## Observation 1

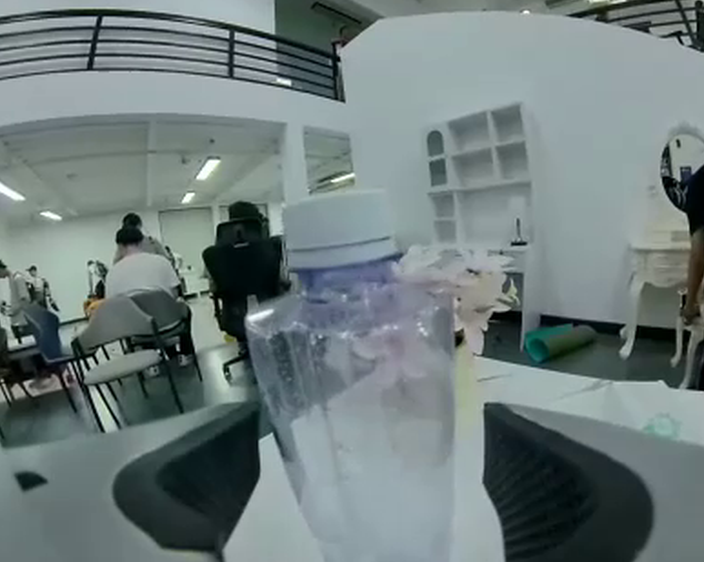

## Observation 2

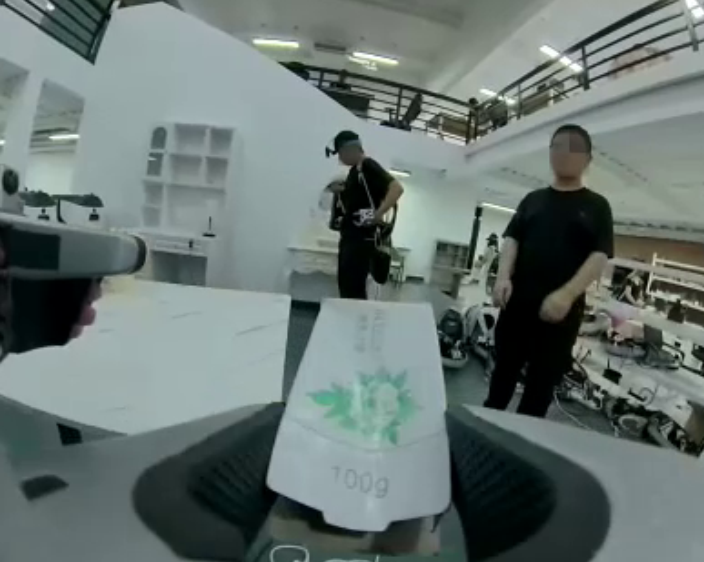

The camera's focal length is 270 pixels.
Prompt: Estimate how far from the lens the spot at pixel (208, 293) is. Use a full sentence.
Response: The camera's distance to the spot at pixel (208, 293) comes out to 2.9 feet.

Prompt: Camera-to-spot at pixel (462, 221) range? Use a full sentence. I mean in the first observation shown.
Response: The spot at pixel (462, 221) sits 7.9 feet from the camera.

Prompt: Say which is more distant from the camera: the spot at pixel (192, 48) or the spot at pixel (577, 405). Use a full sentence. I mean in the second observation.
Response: Of the spot at pixel (192, 48) and the spot at pixel (577, 405), the camera is farther from the spot at pixel (192, 48).

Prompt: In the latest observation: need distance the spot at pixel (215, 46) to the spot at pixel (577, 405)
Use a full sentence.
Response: The spot at pixel (215, 46) and the spot at pixel (577, 405) sit about 16.5 feet from each other.

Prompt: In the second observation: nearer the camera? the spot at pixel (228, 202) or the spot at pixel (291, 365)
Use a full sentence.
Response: From the camera's viewpoint, the closer of the spot at pixel (228, 202) and the spot at pixel (291, 365) is the spot at pixel (291, 365).

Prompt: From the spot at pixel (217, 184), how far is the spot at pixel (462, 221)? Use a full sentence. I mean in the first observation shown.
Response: In the real scene, the spot at pixel (217, 184) and the spot at pixel (462, 221) are separated by 18.0 feet, point to point.

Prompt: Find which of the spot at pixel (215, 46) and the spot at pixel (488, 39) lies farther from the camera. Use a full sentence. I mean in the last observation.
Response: From the camera's viewpoint, the farther of the spot at pixel (215, 46) and the spot at pixel (488, 39) is the spot at pixel (488, 39).

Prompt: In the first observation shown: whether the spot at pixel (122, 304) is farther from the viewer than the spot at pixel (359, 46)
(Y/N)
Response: N

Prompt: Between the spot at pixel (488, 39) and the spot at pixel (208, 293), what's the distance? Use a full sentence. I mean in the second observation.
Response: The distance from the spot at pixel (488, 39) to the spot at pixel (208, 293) is 20.5 feet.

